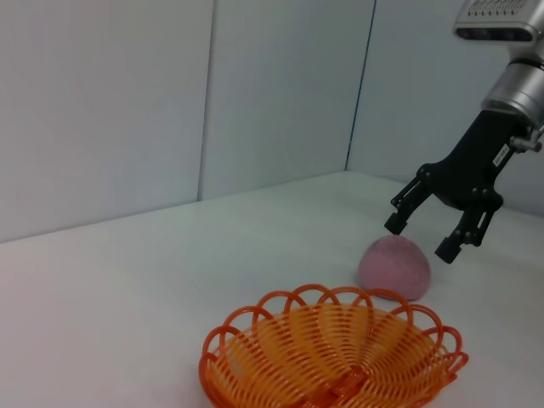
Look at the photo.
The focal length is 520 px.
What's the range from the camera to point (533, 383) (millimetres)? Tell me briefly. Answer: Estimated at 348 millimeters.
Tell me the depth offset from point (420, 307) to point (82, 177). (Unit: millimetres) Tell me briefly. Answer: by 148 millimeters
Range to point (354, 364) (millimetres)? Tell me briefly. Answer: Looks like 328 millimeters.
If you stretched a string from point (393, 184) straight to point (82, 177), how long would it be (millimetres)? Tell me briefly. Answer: Just about 525 millimeters.
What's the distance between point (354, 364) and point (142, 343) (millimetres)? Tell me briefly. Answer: Approximately 137 millimeters.
